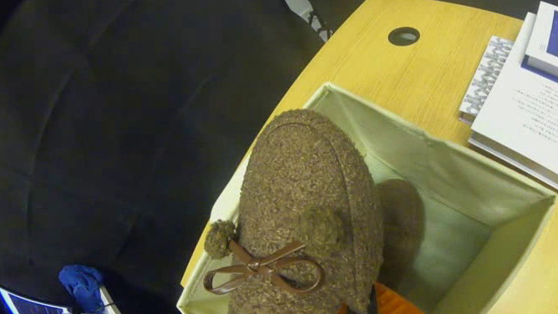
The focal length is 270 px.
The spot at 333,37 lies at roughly 0.521 meters from the camera.
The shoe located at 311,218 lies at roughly 0.111 meters from the camera.
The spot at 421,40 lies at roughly 0.403 meters from the camera.
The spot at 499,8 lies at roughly 0.333 meters from the camera.
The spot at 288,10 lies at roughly 0.738 meters from the camera.
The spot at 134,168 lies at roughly 0.662 meters from the camera.
